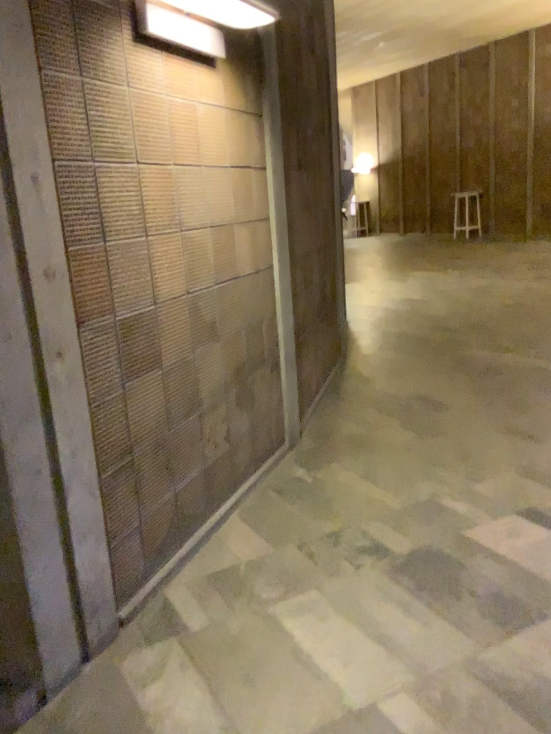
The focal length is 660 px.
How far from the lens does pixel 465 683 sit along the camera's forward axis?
1.96 m

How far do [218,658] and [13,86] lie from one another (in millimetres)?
1801

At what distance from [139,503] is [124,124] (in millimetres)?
1337

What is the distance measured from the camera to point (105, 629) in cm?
222

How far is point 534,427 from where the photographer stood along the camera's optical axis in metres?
3.96

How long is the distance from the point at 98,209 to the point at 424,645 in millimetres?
1754

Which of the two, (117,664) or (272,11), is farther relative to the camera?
(272,11)

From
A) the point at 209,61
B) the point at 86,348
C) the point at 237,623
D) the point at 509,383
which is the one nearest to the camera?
the point at 86,348

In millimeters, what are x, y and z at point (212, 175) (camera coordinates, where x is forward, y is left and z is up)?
(2878, 276, 840)

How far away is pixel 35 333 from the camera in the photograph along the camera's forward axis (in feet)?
6.16

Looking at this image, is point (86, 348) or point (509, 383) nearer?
point (86, 348)

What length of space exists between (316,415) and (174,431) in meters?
1.97

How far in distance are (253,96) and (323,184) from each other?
1677mm

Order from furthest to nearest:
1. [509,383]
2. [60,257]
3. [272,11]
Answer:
1. [509,383]
2. [272,11]
3. [60,257]

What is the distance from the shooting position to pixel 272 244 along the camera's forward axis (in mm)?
3540

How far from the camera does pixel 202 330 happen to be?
2818 millimetres

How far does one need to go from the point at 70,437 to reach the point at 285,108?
2.79m

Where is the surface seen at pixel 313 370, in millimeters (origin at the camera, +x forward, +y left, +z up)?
(4657, -268, -28)

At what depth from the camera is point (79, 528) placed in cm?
207

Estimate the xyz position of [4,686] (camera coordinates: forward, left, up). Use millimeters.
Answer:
(1948, 797, -939)

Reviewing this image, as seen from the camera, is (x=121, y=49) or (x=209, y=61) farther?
(x=209, y=61)

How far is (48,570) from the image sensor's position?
6.39 ft

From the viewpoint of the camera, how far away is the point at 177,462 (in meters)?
2.65
